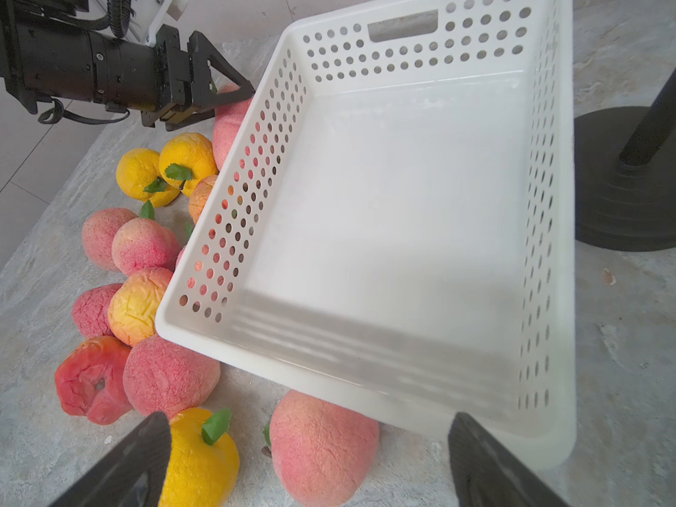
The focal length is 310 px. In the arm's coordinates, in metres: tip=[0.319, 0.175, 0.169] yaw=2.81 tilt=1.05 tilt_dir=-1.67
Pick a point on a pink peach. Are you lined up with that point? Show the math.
Pink peach: at (322, 448)
Going straight down, the gripper lands at: (387, 438)
Gap right in the picture ≈ -0.029 m
Gap up in the picture ≈ -0.006 m
Picture right, in the arm's axes = (cos(yaw), sin(yaw)) = (cos(2.81), sin(2.81)) = (-0.946, 0.326)
Picture up, in the arm's axes = (-sin(yaw), cos(yaw)) = (-0.326, -0.946)
Move = gap right * picture right + gap up * picture up = -0.029 * (-0.946, 0.326) + (-0.006) * (-0.326, -0.946) = (0.029, -0.004) m
Target = tip + move = (0.319, 0.175) + (0.029, -0.004) = (0.348, 0.171) m
Distance to move = sqrt(0.029^2 + (-0.004)^2) = 0.029 m
Lined up (within 0.02 m)? 0.029 >= 0.02, so no
